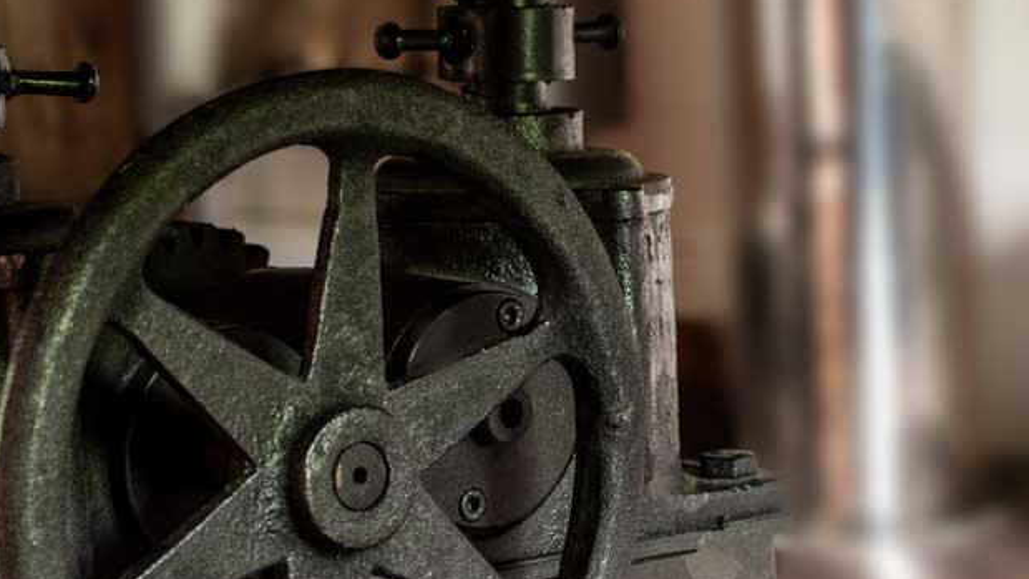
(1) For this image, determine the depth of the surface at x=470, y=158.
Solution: 113.0 cm.
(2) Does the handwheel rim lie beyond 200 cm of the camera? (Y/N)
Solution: N.
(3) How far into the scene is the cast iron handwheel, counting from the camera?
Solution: 111.4 cm.
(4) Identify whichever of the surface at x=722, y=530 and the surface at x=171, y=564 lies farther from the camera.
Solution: The surface at x=722, y=530.
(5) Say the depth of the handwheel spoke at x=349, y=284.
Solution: 112.8 cm.
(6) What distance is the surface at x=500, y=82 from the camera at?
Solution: 128.7 cm.
